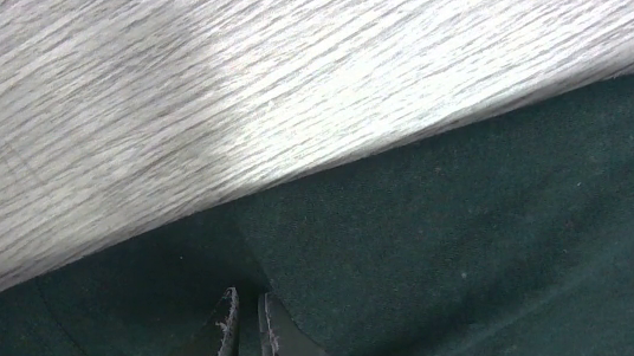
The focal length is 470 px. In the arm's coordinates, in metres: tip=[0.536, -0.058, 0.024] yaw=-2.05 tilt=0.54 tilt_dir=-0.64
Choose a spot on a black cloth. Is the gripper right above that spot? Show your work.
Black cloth: pixel (479, 243)
Where the gripper would land: (250, 296)
Gap right in the picture ≈ 0.074 m
Gap up in the picture ≈ 0.017 m
Picture right, in the arm's axes = (cos(yaw), sin(yaw)) = (cos(-2.05), sin(-2.05)) = (-0.461, -0.887)
Picture up, in the arm's axes = (-sin(yaw), cos(yaw)) = (0.887, -0.461)
Move = gap right × picture right + gap up × picture up = 0.074 × (-0.461, -0.887) + 0.017 × (0.887, -0.461) = (-0.019, -0.073) m
Target = tip + move = (0.536, -0.058) + (-0.019, -0.073) = (0.517, -0.131) m
Length of the move = √((-0.019)² + (-0.073)²) = 0.075 m
Lined up (within 0.02 m)? 0.075 ≥ 0.02, so no
